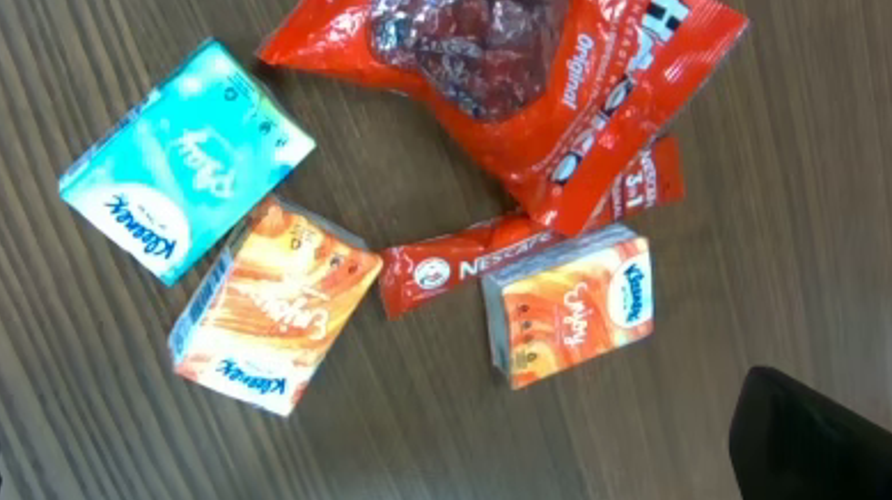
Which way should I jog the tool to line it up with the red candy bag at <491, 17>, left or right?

Right.

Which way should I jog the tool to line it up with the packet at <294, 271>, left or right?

Left.

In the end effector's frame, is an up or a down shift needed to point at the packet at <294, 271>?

Down.

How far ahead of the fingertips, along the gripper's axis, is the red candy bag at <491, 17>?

Roughly 189 mm.

